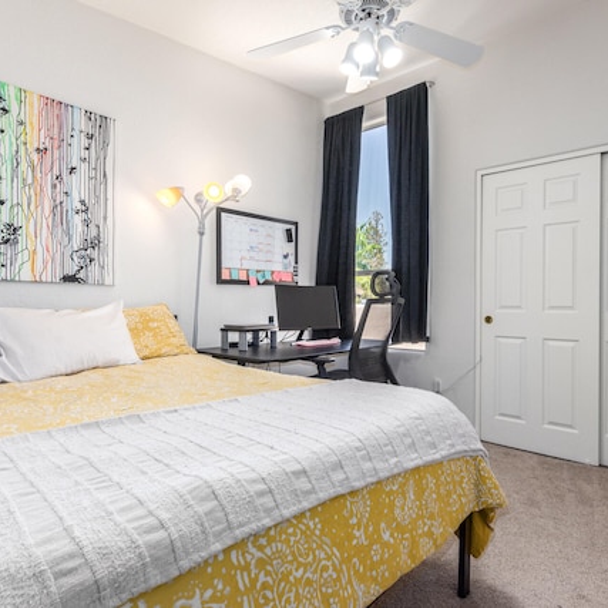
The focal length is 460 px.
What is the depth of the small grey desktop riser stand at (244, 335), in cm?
310.0
